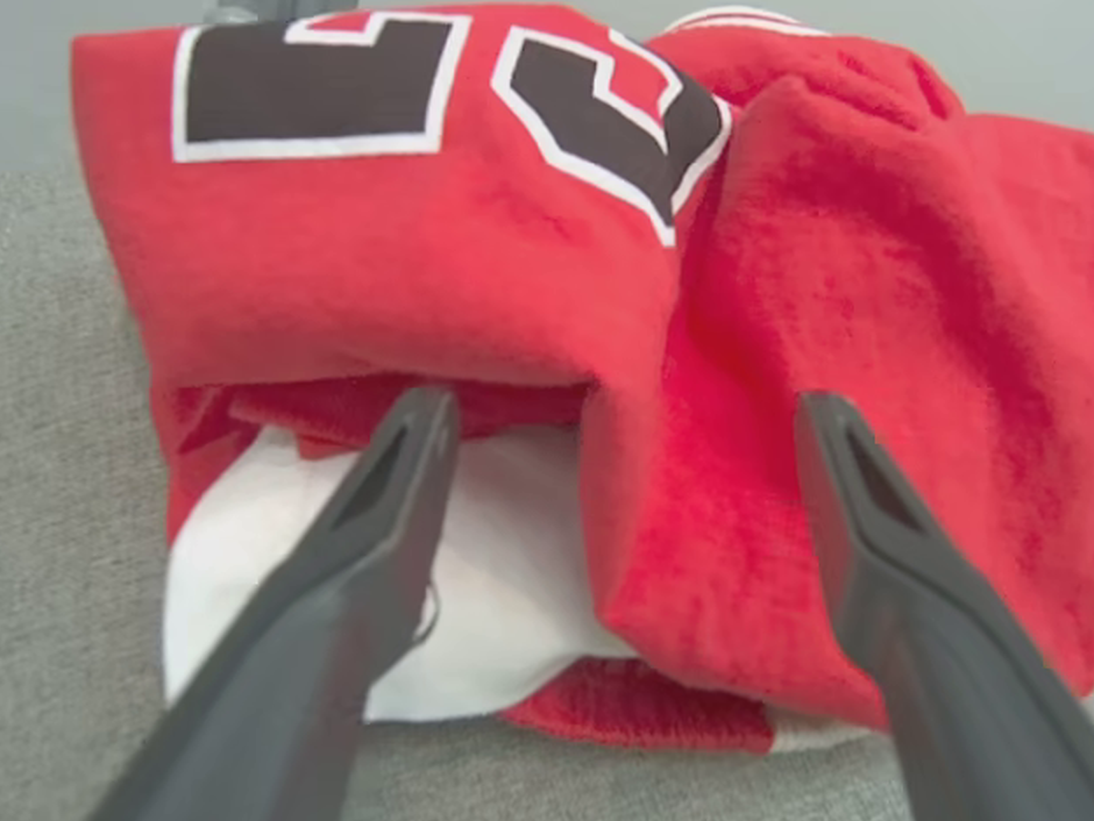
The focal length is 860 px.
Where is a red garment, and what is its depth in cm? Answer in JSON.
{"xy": [644, 260], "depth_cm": 12.9}
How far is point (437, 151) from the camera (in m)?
0.126
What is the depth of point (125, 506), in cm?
17.6
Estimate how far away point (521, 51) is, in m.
0.137
